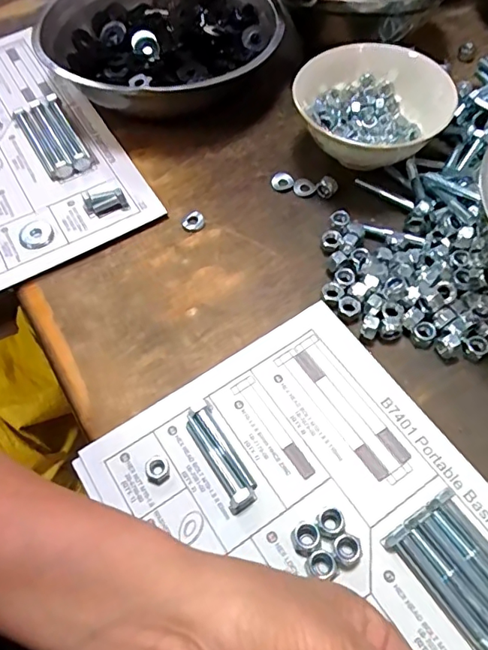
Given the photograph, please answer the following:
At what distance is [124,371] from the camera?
1.344 feet

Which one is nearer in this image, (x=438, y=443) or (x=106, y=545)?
(x=106, y=545)

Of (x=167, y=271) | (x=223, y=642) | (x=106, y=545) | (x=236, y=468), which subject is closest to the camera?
(x=223, y=642)

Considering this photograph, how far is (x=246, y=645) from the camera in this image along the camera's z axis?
177mm

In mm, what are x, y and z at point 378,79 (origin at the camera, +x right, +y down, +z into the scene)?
(138, -253, 525)

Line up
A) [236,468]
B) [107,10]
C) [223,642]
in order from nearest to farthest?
[223,642]
[236,468]
[107,10]

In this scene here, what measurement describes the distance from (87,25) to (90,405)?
497 mm

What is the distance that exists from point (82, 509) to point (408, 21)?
594 millimetres

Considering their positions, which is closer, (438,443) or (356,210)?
(438,443)

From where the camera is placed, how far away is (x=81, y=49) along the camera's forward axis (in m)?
0.624

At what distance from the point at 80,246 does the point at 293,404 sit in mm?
246

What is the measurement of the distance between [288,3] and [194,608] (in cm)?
62.6

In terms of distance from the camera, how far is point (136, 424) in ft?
1.241

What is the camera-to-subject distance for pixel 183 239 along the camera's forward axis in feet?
1.584

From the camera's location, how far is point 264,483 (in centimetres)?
35.5

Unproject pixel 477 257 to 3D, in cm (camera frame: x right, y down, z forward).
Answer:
(19.4, -5.6, 42.3)

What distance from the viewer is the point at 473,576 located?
1.027ft

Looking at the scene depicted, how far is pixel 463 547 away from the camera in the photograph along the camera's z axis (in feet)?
1.055

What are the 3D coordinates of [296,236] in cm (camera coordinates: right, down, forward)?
(5.0, -8.3, 48.1)

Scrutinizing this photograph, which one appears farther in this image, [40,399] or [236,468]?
[40,399]

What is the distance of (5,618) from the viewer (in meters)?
0.214

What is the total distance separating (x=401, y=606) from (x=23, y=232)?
0.436 m

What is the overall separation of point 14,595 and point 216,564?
0.087 m
